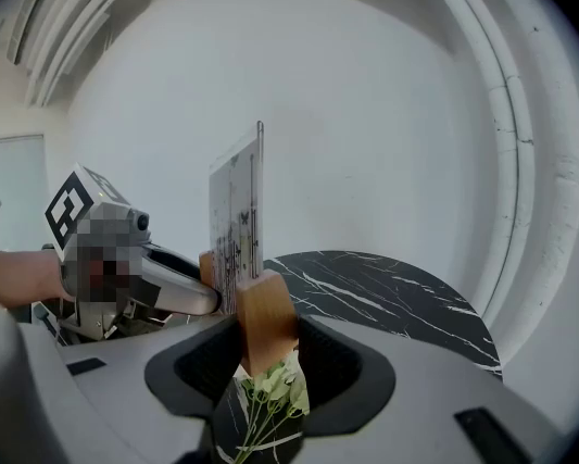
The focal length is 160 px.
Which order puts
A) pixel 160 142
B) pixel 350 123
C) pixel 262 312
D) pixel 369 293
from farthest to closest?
pixel 160 142
pixel 350 123
pixel 369 293
pixel 262 312

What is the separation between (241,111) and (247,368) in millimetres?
740

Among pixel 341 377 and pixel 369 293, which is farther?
pixel 369 293

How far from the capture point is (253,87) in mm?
507

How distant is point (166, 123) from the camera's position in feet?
1.856

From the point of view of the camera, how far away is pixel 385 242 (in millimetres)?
616

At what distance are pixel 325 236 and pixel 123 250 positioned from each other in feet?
2.050

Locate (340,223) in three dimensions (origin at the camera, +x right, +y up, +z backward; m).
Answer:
(0.199, 0.034, -0.631)

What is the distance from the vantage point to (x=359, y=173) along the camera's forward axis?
0.566 meters

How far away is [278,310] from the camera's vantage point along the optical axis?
9.9cm

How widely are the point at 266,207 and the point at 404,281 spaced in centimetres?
53.7

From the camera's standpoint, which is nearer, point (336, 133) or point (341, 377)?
point (341, 377)

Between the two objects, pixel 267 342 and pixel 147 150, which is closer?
pixel 267 342

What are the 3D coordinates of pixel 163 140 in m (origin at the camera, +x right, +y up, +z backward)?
(-0.584, 0.443, -0.592)

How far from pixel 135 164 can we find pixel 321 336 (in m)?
1.109

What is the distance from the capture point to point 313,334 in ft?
0.288

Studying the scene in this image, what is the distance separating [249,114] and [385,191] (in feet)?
1.920

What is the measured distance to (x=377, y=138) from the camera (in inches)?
20.28

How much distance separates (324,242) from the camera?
0.665 meters

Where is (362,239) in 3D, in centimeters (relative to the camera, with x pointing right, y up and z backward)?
(28.8, -2.9, -62.9)

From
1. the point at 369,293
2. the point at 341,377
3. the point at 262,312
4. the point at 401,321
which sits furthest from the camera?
the point at 369,293

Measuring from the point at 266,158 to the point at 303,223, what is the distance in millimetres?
292

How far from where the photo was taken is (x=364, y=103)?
482 millimetres
